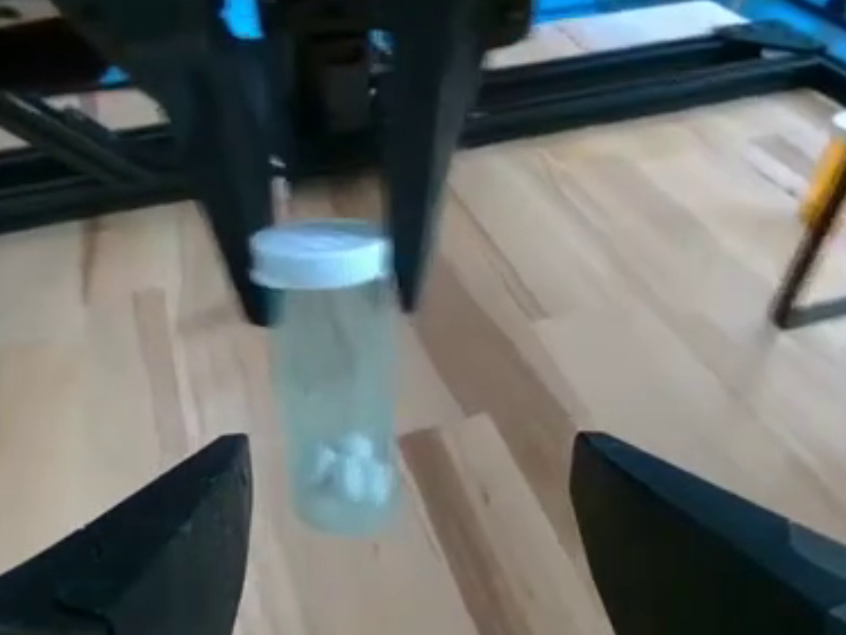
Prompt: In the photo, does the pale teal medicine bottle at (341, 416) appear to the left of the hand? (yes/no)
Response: Yes.

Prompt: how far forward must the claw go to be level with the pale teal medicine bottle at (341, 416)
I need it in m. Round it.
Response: It's 0.03 m.

